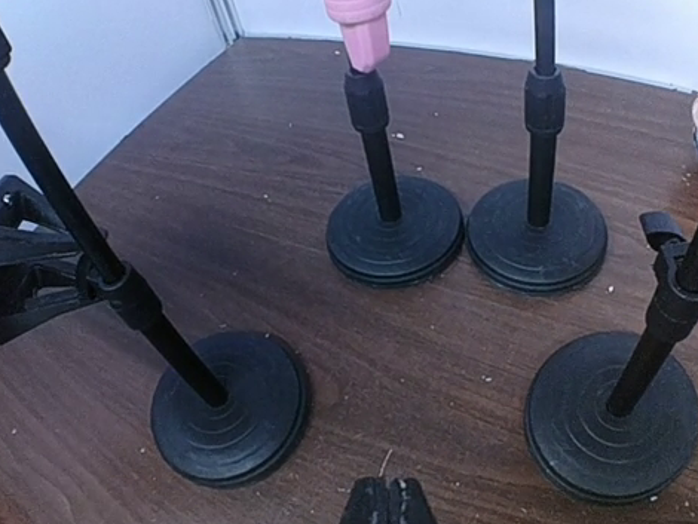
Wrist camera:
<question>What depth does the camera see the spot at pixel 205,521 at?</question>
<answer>28.4 cm.</answer>
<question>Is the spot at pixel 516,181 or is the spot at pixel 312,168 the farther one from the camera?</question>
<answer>The spot at pixel 312,168.</answer>
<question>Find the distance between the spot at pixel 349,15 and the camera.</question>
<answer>21.2 cm.</answer>
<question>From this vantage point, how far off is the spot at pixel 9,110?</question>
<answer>15.3 cm.</answer>
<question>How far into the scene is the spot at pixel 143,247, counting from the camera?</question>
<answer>45.9 cm.</answer>
